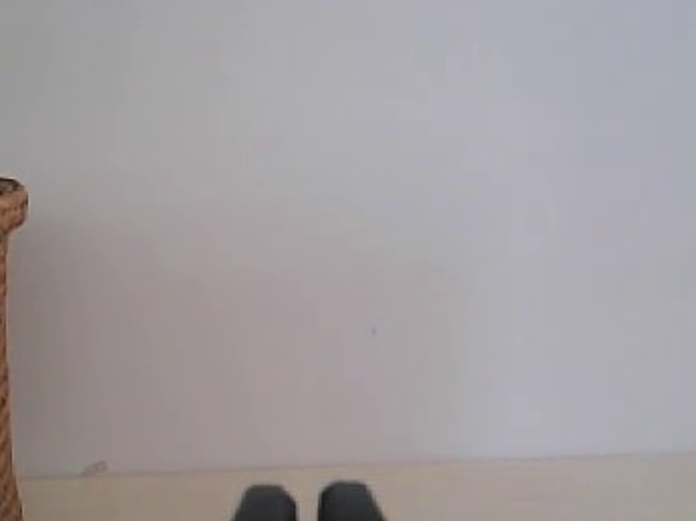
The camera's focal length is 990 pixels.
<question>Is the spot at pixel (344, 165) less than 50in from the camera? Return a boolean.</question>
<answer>True</answer>
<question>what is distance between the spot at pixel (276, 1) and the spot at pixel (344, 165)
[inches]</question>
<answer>4.4in.</answer>
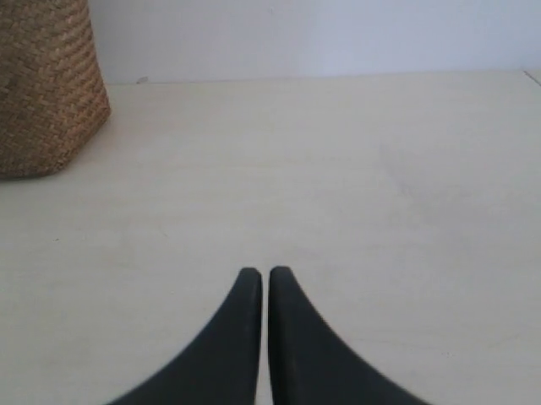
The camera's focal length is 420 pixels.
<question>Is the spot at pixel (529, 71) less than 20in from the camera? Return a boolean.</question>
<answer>False</answer>
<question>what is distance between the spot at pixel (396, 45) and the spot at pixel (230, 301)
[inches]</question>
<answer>23.6in.</answer>
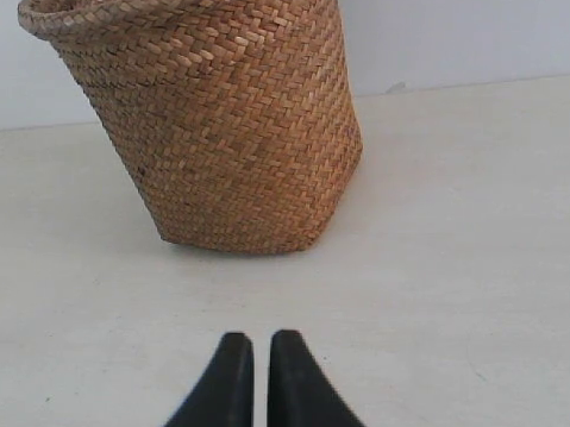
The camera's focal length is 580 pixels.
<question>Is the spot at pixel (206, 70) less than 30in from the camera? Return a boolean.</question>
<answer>True</answer>
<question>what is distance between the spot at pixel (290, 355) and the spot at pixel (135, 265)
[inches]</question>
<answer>19.0in.</answer>
